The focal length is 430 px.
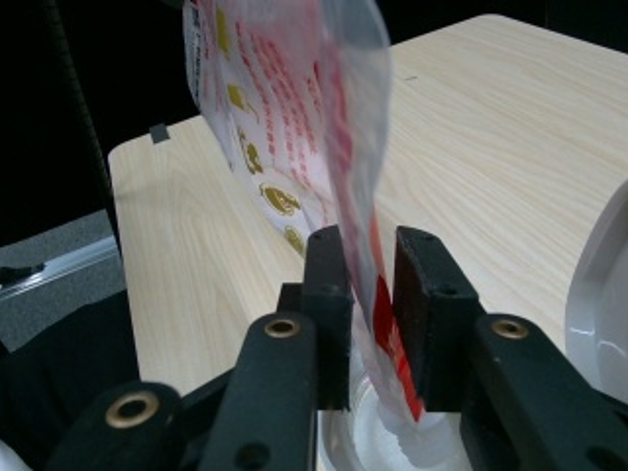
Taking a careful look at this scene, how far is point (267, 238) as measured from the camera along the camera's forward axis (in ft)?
1.210

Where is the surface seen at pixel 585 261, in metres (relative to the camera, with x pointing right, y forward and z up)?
(0.088, 0.134, -0.009)

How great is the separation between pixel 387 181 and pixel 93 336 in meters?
0.317

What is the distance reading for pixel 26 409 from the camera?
1.187 feet

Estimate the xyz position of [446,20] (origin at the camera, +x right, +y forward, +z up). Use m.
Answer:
(0.459, 1.446, 0.743)

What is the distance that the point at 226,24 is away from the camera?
0.520ft

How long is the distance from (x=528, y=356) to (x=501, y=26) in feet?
2.177

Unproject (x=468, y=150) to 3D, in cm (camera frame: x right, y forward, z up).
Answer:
(14.9, 40.5, 8.3)

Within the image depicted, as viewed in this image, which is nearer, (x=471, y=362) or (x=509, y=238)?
(x=471, y=362)

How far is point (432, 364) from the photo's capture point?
0.079m

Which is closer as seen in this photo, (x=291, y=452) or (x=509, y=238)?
(x=291, y=452)

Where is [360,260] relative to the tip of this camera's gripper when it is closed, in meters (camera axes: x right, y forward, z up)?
(-0.003, -0.014, 0.001)

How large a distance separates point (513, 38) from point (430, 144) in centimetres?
27.0

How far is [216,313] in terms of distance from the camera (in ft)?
1.055

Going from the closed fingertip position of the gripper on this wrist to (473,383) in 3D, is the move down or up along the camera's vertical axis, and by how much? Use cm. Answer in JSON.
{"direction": "down", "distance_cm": 2.0}

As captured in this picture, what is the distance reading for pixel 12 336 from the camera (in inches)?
46.04

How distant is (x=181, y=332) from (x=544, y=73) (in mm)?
477

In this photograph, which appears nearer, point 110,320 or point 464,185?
point 464,185

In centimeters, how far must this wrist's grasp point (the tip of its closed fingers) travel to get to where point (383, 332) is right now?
1.9

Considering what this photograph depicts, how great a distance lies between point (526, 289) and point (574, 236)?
65mm

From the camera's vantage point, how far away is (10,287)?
1.289 metres

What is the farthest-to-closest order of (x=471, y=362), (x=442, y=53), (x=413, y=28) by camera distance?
(x=413, y=28)
(x=442, y=53)
(x=471, y=362)

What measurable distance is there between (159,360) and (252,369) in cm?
26.7

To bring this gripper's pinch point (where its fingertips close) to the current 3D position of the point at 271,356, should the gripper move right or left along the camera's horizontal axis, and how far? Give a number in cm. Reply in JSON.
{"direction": "left", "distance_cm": 2.0}

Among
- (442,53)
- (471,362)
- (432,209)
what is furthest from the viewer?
(442,53)

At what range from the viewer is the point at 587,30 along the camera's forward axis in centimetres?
128.1

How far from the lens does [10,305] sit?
1.249 m
